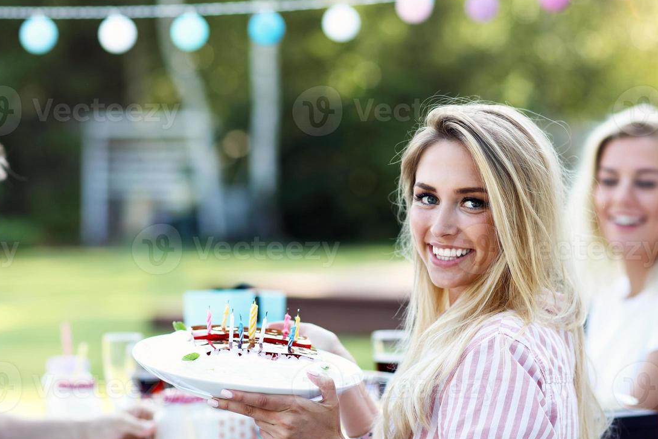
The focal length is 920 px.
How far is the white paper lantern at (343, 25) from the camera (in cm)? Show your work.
Opposite edges: (321, 22), (361, 22)
True span ≈ 21.8 cm
Apparent span = 361 − 321 = 40 px
Depth = focal length × true span / apparent span = 920 × 21.8 / 40 = 501.4 cm
